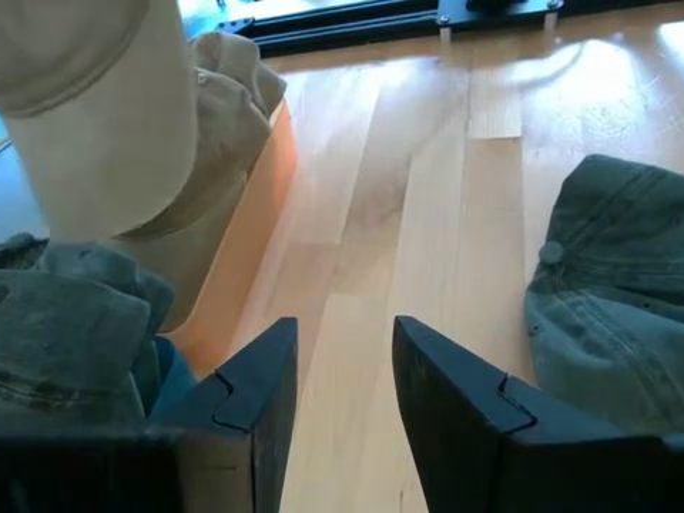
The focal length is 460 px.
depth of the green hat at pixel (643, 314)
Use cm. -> The depth is 25.7cm.
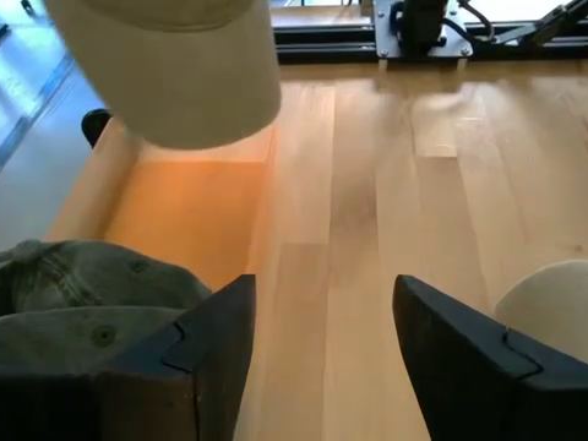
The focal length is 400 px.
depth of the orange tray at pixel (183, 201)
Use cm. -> The depth is 43.6cm.
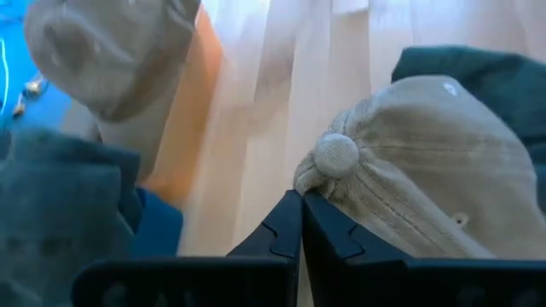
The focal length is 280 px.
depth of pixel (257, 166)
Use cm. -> The depth is 31.1cm.
